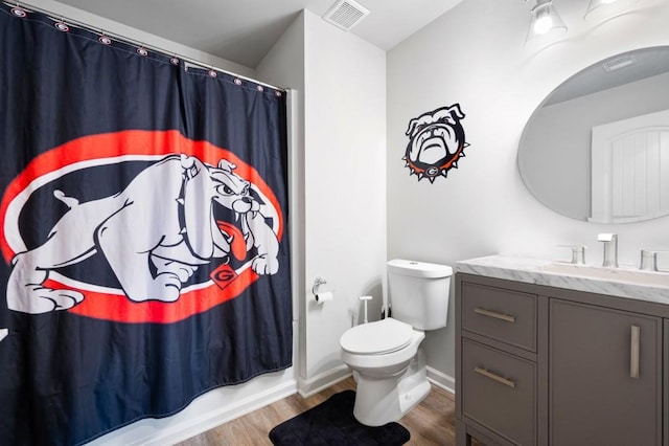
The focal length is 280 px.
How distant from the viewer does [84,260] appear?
1251 mm

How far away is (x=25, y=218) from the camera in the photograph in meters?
1.15

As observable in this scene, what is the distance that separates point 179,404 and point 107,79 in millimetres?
1655

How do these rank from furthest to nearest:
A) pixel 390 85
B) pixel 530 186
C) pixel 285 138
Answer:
pixel 390 85 > pixel 285 138 > pixel 530 186

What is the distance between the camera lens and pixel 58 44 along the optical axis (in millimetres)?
1219

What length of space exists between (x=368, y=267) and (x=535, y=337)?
1.23 metres

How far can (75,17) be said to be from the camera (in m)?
1.80

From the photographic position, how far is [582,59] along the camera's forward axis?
1317 millimetres

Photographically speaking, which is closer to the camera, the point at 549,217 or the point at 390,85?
the point at 549,217

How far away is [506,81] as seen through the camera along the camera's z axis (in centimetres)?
160

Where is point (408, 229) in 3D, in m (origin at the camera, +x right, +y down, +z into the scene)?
(0.57, 0.05, 2.15)

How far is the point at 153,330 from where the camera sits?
1402mm

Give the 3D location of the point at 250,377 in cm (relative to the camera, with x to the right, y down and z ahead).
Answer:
(-51, 94, 169)

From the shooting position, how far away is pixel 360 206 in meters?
2.15

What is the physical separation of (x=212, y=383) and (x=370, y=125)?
2064mm

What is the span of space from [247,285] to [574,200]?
5.99 feet

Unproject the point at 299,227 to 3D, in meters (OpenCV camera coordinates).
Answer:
(-0.24, 0.03, 1.91)

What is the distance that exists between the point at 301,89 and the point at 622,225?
6.17 feet

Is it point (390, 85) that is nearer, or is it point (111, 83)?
point (111, 83)

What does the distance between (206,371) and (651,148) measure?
94.3 inches

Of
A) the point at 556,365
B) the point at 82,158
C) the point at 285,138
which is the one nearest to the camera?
the point at 556,365

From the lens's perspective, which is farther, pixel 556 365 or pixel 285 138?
pixel 285 138

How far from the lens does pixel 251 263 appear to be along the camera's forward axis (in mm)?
1732
